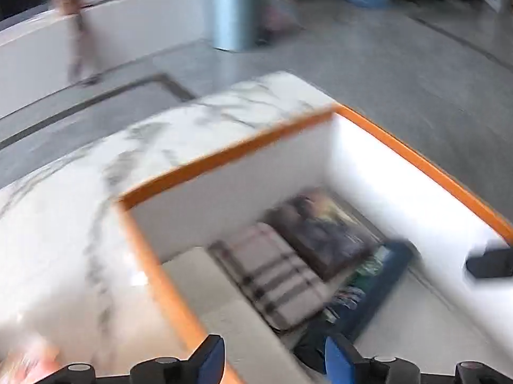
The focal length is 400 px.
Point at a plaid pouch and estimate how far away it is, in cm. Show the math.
Position in the image: (264, 266)
Opposite edges: (244, 295), (295, 252)
Span in the image = √((295 − 244)² + (295 − 252)²) = 67 px
Real span ≈ 6.1 cm
Distance = focal length × real span ÷ span in the image = 400 × 6.1 ÷ 67 = 36.4 cm
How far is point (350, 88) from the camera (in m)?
1.382
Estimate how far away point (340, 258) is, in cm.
35.0
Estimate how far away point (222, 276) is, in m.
0.332
